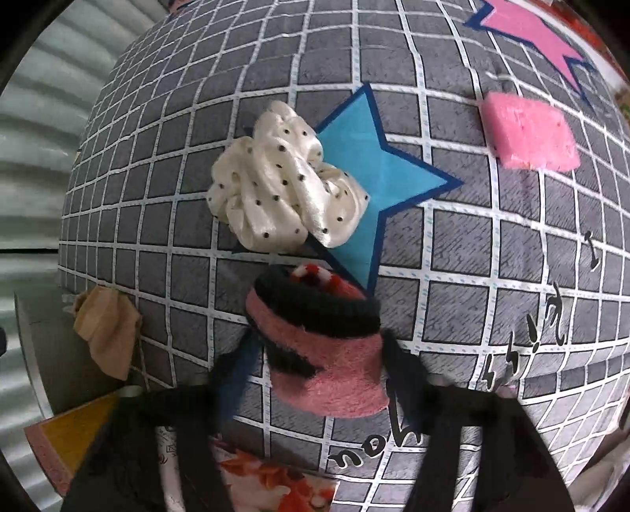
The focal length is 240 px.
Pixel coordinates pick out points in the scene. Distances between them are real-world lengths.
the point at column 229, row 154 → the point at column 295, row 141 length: 3.3 cm.
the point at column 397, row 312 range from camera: 12.1 cm.
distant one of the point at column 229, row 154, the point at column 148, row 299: The point at column 148, row 299.
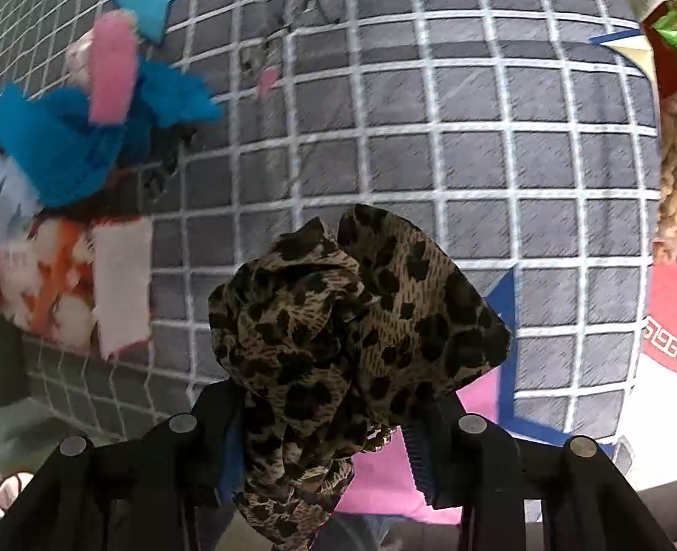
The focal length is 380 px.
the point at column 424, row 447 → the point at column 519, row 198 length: 15.6 cm.
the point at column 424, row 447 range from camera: 8.0 cm.
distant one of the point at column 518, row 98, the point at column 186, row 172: The point at column 186, row 172.
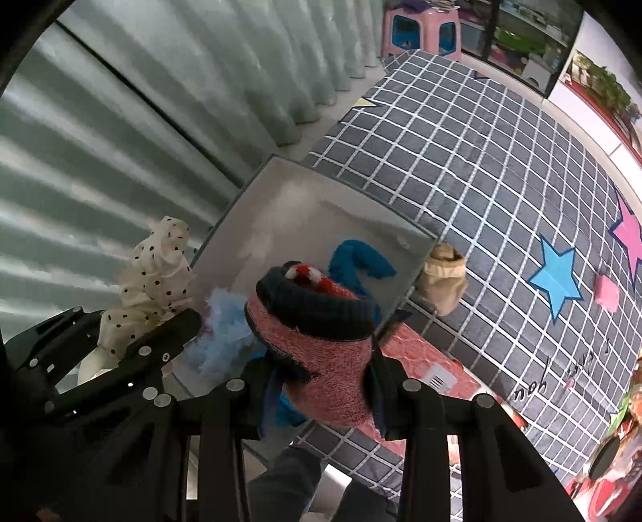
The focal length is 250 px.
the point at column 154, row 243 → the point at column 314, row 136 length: 105.4 cm.
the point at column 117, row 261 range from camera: 60.7 cm.
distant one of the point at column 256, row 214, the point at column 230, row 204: The point at column 256, row 214.
